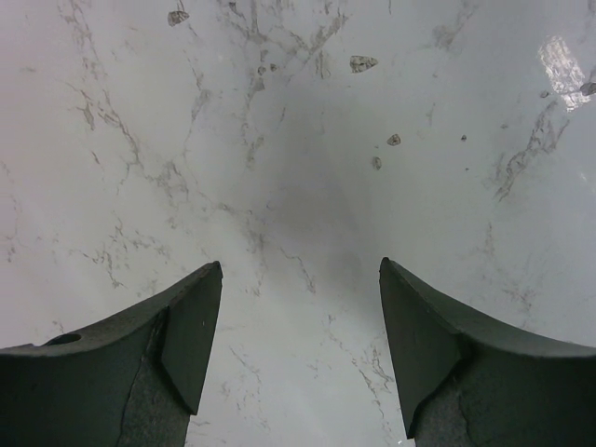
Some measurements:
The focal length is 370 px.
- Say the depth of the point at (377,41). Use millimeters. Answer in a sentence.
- The distance from the camera to the point at (377,41) is 143 mm.
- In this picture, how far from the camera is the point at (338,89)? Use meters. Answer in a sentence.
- In camera coordinates, the point at (338,89) has a depth of 0.153 m.
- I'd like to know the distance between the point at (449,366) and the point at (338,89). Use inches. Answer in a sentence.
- Taking depth into account, the point at (449,366) and the point at (338,89) are 4.6 in apart.
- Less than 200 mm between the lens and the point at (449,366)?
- Yes
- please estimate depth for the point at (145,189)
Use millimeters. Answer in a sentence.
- Seen from the camera, the point at (145,189) lies at a depth of 195 mm.
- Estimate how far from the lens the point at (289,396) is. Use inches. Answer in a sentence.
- The distance between the lens and the point at (289,396) is 8.5 in.
